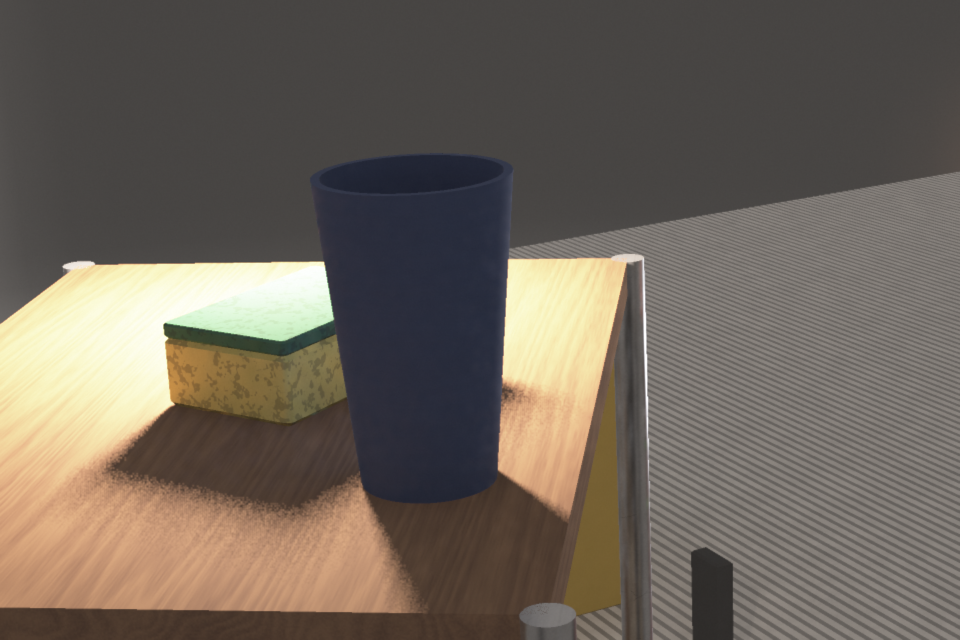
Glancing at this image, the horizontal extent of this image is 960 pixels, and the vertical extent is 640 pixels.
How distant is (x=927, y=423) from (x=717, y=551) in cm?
89.6

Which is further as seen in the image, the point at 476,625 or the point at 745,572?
the point at 745,572

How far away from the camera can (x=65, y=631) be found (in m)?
0.550

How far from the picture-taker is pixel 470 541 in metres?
0.581

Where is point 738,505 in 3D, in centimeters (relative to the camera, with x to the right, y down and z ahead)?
(54.7, 39.2, 391.6)

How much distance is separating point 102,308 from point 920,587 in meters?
2.852

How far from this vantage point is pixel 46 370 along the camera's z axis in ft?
2.548

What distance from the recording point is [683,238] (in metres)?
6.166

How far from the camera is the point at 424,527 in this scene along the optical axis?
1.947 ft

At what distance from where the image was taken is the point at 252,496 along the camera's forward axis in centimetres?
62.7

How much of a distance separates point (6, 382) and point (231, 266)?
0.190 metres

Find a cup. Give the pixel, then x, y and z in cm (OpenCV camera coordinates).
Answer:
(419,315), at (-1.9, -0.1, 58.8)

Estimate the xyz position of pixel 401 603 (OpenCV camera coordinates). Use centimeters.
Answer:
(-2.3, 8.3, 53.9)

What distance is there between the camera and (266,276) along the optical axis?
909 mm

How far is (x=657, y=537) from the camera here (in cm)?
377.3

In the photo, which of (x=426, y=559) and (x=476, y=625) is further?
(x=426, y=559)

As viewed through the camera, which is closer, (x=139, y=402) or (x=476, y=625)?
(x=476, y=625)

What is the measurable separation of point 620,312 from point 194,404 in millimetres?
226
